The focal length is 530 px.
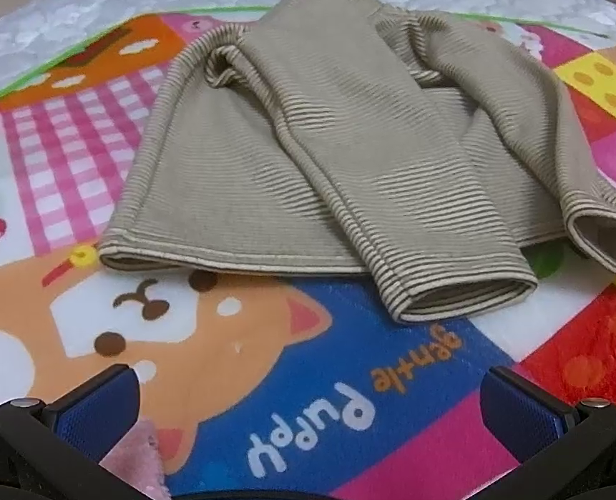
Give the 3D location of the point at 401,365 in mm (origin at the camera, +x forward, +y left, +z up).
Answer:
(247, -44, -55)

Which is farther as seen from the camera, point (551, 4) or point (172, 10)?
point (551, 4)

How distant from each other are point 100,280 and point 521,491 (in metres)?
0.256

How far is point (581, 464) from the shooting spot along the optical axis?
7.2cm

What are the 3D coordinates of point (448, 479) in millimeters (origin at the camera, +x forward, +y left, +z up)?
(208, -60, -98)

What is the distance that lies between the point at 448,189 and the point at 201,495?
0.213 metres

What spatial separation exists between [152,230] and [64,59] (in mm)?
298

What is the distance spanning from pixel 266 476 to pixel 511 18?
560 millimetres

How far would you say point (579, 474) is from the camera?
71 mm

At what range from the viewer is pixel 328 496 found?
0.205m

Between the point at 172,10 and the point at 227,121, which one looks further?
the point at 172,10

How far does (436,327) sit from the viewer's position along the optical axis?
10.34 inches

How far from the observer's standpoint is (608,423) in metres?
0.083

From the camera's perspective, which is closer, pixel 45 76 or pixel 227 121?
pixel 227 121

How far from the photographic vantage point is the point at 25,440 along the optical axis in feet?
0.256

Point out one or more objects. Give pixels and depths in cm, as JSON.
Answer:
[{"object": "play mat", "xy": [306, 412], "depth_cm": 23.2}]

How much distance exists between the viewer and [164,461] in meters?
0.210

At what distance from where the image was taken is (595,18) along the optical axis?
0.611 meters
